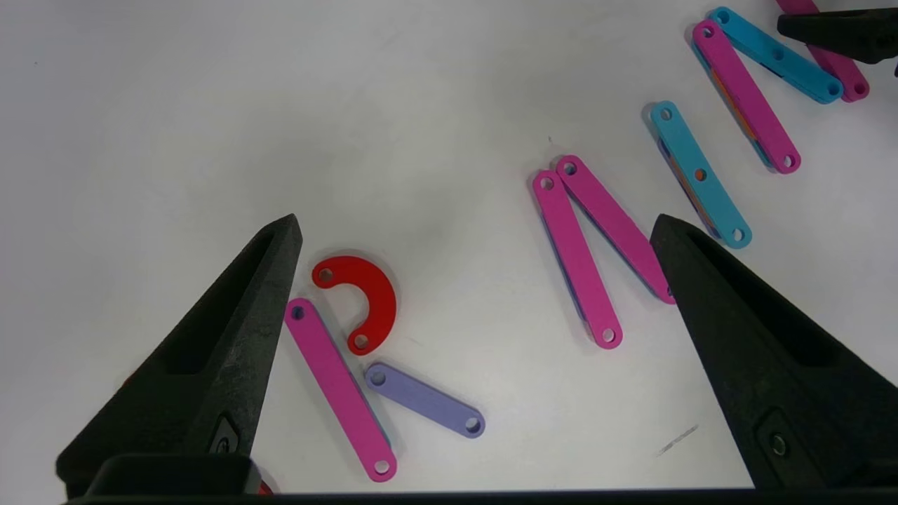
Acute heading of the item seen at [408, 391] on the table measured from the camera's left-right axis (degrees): 28°
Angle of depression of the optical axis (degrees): 84°
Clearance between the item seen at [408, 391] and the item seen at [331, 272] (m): 0.008 meters
